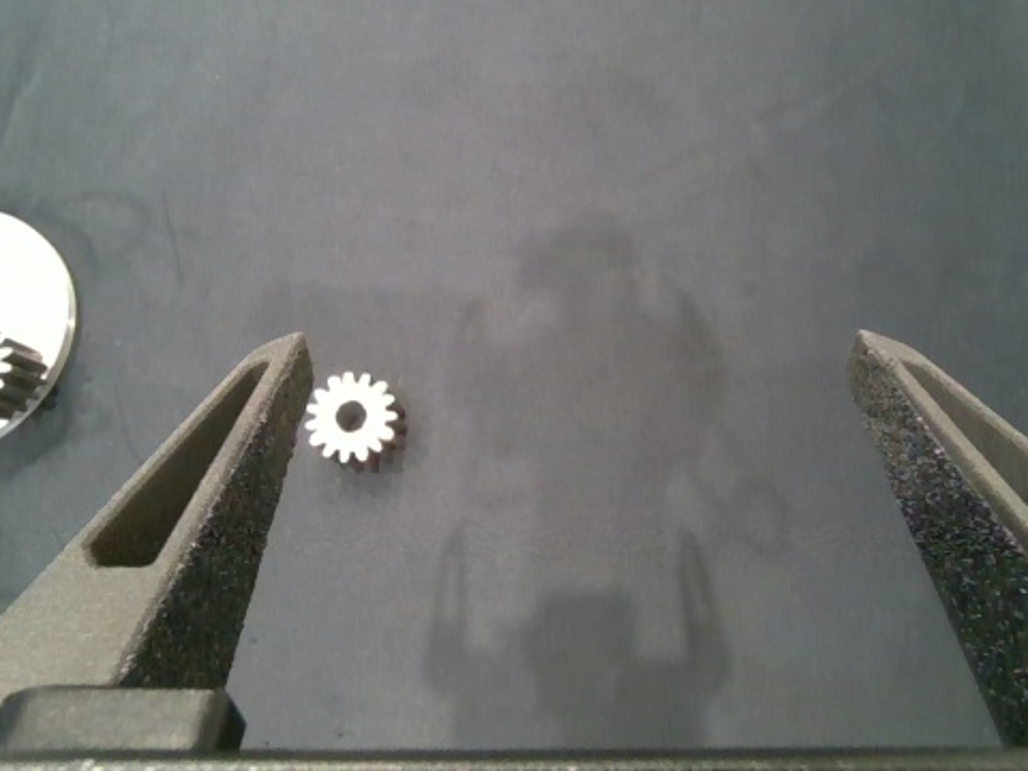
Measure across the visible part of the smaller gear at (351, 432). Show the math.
Physical span: about 4.0 cm
Endpoints: (338, 462), (374, 382)
Span in pixels = sqrt((374 - 338)^2 + (462 - 382)^2) = 88 px
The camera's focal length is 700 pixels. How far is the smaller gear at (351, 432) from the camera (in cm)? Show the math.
Depth = focal length * physical span / span in pixels = 700 * 4.0 / 88 = 31.8 cm
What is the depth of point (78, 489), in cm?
33.8
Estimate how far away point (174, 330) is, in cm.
35.9
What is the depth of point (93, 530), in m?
0.081
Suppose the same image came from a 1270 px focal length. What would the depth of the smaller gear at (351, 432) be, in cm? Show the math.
Depth = focal length * physical span / span in pixels = 1270 * 4.0 / 88 = 57.7 cm
